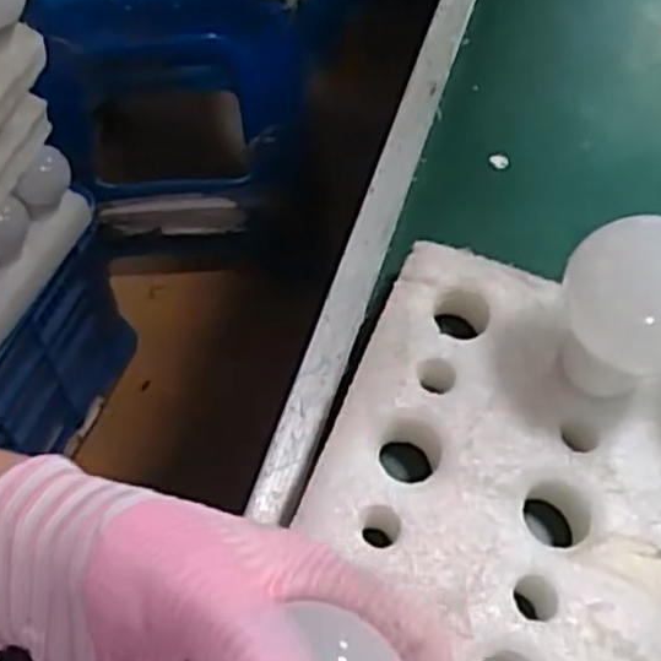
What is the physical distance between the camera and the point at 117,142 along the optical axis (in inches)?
44.95

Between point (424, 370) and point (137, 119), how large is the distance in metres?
0.886

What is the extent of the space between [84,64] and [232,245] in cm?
35.7

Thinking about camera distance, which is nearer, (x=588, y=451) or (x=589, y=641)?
(x=589, y=641)

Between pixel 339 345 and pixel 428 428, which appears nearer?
pixel 428 428

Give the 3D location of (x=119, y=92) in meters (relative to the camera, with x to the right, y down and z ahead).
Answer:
(-0.227, -0.257, 0.906)

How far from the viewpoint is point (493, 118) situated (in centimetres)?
50.1

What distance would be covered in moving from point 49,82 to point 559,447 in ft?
2.279

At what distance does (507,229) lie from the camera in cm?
45.9

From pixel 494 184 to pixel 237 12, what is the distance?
1.585ft

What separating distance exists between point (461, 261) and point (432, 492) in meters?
0.111

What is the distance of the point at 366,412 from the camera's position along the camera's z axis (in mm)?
378

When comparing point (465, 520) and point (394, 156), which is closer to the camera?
point (465, 520)

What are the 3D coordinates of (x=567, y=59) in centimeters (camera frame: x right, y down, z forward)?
(14.0, -16.3, 52.7)

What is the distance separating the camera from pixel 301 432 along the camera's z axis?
16.05 inches

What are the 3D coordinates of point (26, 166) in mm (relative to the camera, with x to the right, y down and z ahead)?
(-283, -153, 780)

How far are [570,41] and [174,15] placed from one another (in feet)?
1.486

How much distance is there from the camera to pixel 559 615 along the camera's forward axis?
34.6 centimetres

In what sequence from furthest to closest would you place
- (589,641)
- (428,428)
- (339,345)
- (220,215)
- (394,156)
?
(220,215) > (394,156) > (339,345) > (428,428) > (589,641)

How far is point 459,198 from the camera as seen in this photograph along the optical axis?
0.473 meters

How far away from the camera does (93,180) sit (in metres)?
1.000

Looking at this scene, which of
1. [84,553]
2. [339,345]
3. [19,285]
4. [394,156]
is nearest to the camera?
[84,553]

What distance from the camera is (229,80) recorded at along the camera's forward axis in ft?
3.063
